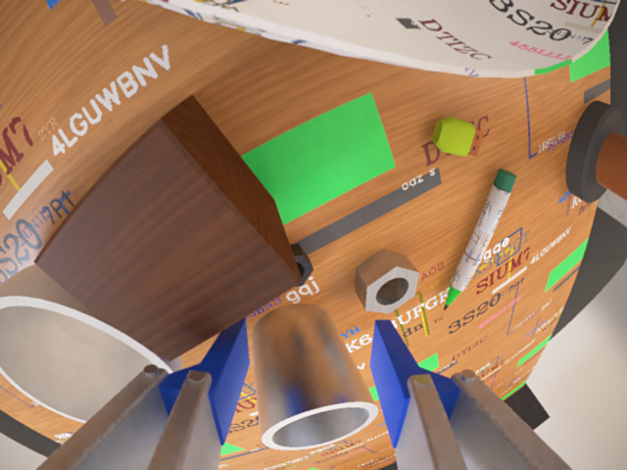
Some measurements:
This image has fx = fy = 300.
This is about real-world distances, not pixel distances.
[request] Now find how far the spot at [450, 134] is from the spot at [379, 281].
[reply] 3.2in
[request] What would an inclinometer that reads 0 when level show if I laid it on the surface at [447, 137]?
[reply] 13 deg
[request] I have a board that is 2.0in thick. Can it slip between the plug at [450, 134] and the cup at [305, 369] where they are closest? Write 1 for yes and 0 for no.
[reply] 1
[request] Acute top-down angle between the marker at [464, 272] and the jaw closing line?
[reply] 81 deg
